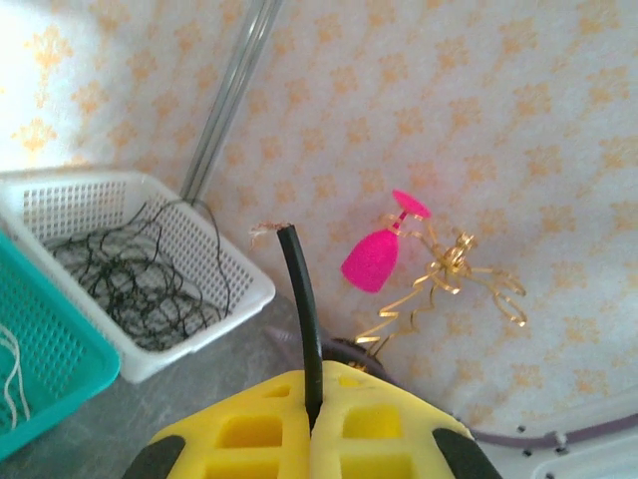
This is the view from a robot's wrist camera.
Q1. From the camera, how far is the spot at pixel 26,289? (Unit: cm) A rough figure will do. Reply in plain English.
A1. The range from the camera to the spot at pixel 26,289 is 43 centimeters.

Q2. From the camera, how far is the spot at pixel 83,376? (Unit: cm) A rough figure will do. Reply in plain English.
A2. The range from the camera to the spot at pixel 83,376 is 41 centimeters.

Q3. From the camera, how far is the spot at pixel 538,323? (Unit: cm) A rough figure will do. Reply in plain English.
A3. The range from the camera to the spot at pixel 538,323 is 66 centimeters.

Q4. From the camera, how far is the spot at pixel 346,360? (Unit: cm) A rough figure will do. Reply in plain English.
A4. The range from the camera to the spot at pixel 346,360 is 73 centimeters.

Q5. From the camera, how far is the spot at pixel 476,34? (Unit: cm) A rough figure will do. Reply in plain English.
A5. The range from the camera to the spot at pixel 476,34 is 60 centimeters.

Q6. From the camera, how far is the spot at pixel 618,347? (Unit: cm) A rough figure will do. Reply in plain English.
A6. The range from the camera to the spot at pixel 618,347 is 62 centimeters.

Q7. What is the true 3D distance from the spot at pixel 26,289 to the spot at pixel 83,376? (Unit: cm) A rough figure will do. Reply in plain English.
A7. The real-world distance between the spot at pixel 26,289 and the spot at pixel 83,376 is approximately 12 centimeters.

